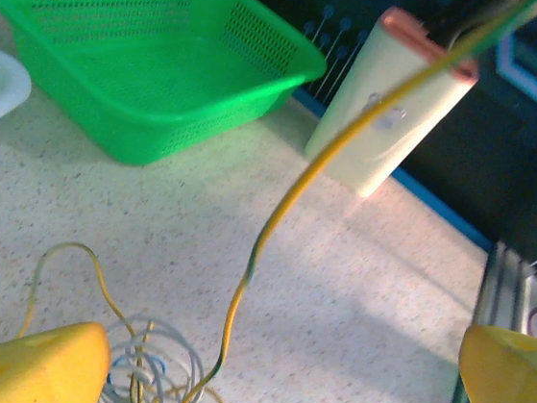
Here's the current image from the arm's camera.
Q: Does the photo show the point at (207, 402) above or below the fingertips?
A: Below
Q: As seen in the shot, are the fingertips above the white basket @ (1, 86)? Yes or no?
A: No
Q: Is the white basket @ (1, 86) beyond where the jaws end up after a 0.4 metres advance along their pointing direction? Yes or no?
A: No
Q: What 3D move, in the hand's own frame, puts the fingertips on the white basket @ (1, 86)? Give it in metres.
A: Left 0.201 metres / up 0.031 metres / forward 0.202 metres
